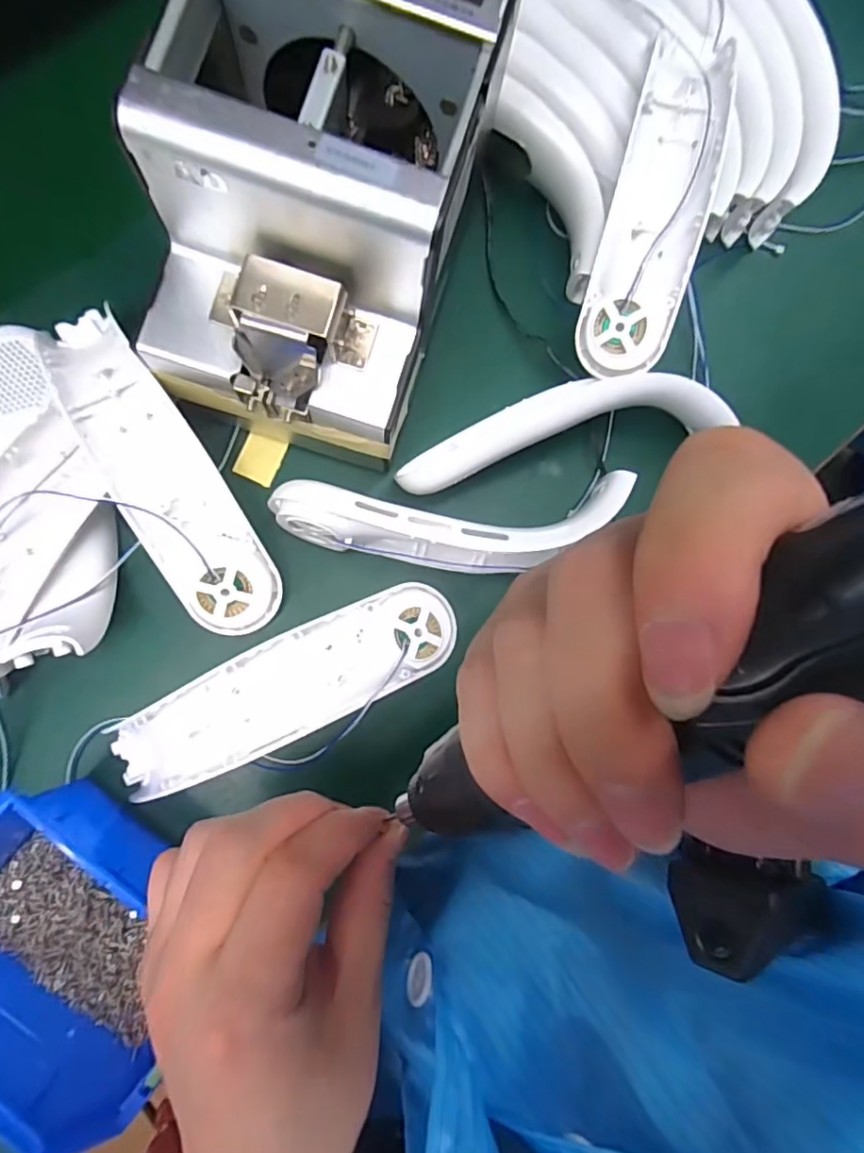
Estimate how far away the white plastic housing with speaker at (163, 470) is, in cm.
31.1
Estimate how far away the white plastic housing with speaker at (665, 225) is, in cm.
32.0
